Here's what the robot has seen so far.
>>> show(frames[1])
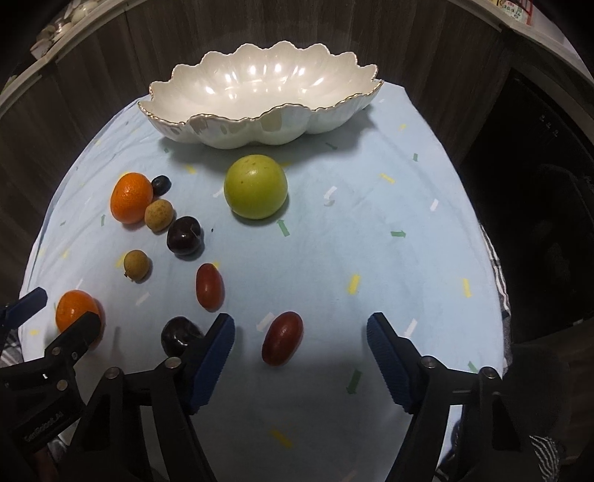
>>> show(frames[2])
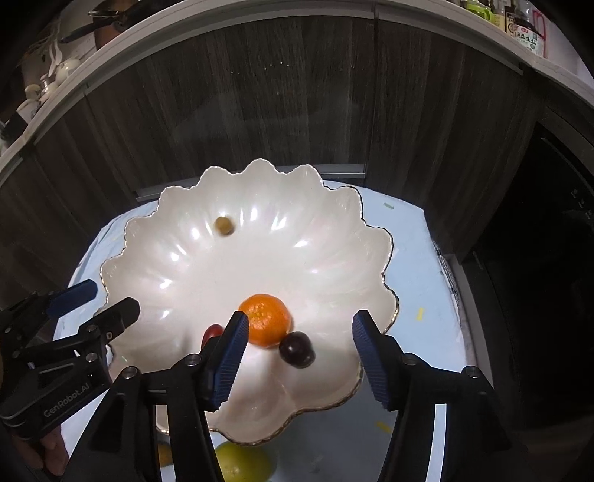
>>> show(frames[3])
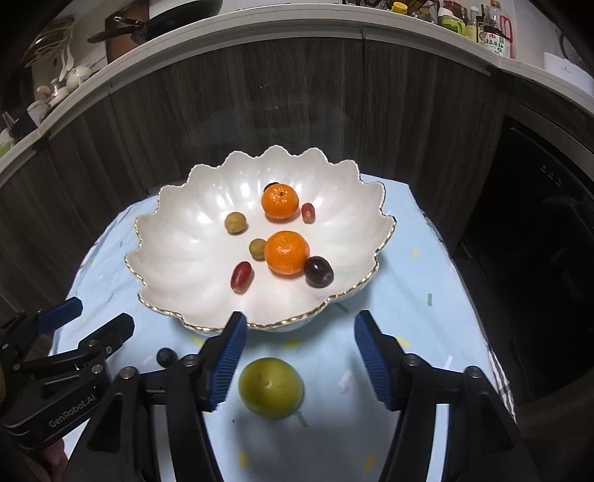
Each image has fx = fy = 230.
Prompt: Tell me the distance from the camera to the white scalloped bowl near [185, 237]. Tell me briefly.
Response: The white scalloped bowl near [185, 237] sits about 27.3 centimeters away.

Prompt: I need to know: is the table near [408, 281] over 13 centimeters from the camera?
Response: Yes.

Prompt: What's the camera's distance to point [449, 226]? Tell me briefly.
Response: It's roughly 67.1 centimeters from the lens.

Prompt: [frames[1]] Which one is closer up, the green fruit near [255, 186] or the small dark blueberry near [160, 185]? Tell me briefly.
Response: That would be the green fruit.

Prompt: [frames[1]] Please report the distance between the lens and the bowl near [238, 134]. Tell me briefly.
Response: The bowl near [238, 134] sits about 16.2 centimeters away.

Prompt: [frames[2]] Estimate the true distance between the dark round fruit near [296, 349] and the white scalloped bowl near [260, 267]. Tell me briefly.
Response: I get 10.6 centimeters.

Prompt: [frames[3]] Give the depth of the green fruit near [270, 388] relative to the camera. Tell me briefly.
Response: Approximately 13.2 centimeters.

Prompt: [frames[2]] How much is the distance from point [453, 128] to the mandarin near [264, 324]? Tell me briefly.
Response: Somewhere around 49.6 centimeters.

